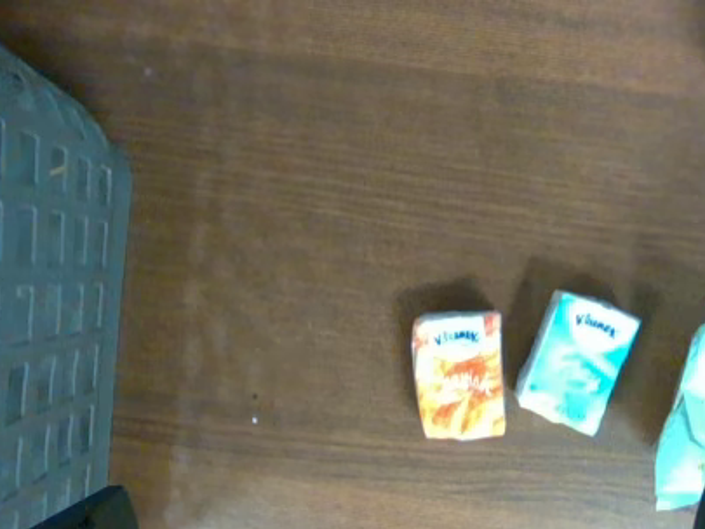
Input: To guard the orange pack located at (456, 338) against a sideways collision with the teal tissue pack located at (587, 331), on which side of the orange pack located at (456, 338) should a bumper go, right or left?
Output: right
Input: In a mirrored copy of this image, which would be further right, the teal tissue pack located at (587, 331) or the orange pack located at (456, 338)?
Output: the orange pack
